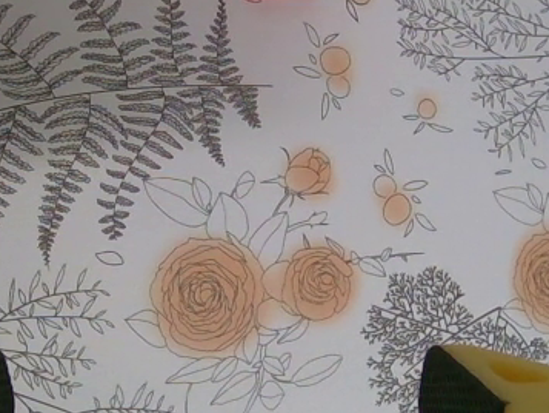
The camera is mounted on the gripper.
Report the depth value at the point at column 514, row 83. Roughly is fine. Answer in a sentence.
Along the camera's viewing axis, the point at column 514, row 83 is 0.26 m out.
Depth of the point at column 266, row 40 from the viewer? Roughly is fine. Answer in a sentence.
The range from the camera to the point at column 266, row 40 is 0.22 m.
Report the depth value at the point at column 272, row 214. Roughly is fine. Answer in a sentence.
Relative to the camera, the point at column 272, row 214 sits at a depth of 0.22 m.
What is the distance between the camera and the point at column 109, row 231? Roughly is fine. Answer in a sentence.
The point at column 109, row 231 sits 0.20 m from the camera.
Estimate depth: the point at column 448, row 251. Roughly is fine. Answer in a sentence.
The point at column 448, row 251 sits 0.24 m from the camera.
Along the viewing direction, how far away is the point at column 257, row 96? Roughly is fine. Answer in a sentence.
The range from the camera to the point at column 257, row 96 is 0.22 m.
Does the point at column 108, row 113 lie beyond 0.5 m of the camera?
no
